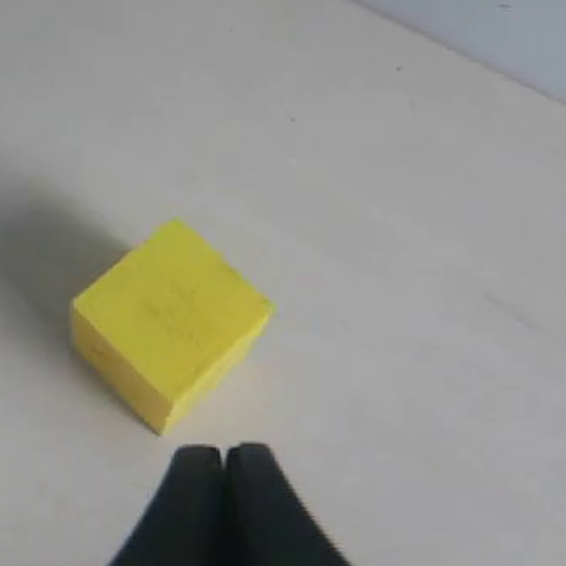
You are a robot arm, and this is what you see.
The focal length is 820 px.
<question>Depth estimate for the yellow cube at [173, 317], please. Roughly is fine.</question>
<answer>about 34 cm</answer>
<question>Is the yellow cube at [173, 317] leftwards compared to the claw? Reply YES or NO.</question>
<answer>YES</answer>
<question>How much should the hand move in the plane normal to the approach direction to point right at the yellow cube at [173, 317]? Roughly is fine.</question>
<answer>left: 2 cm, then down: 6 cm</answer>
